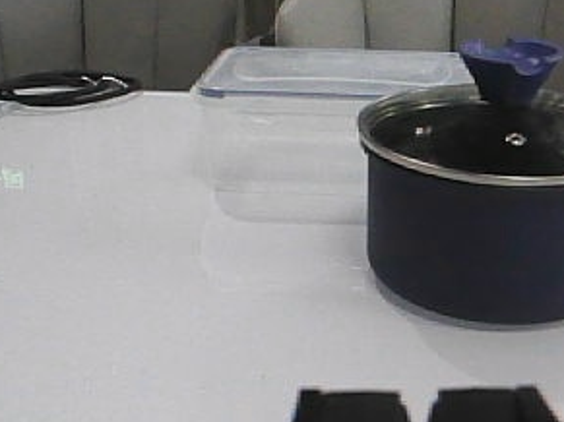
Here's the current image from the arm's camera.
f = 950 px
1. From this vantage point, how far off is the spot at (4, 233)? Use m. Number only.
0.652
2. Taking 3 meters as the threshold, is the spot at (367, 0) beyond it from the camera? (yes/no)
no
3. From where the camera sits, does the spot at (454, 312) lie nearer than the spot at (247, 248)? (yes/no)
yes
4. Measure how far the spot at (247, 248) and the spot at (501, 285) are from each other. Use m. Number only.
0.182
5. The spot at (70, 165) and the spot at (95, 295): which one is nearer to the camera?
spot at (95, 295)
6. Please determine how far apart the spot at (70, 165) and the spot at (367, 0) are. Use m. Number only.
0.679
